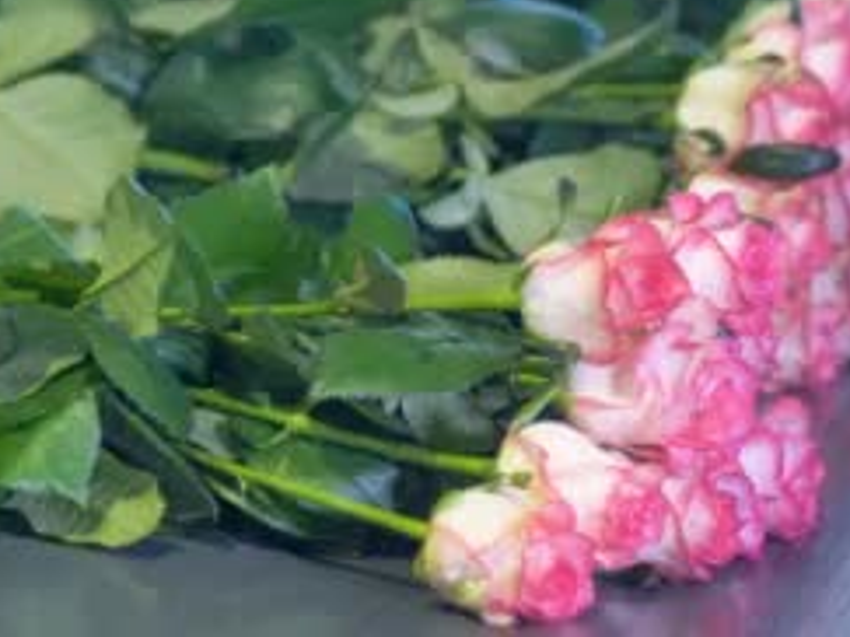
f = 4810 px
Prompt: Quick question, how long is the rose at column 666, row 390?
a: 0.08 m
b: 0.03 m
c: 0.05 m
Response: c

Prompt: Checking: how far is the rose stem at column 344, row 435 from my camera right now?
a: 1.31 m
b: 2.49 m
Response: a

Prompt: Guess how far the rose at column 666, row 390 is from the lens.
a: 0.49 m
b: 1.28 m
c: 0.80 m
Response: b

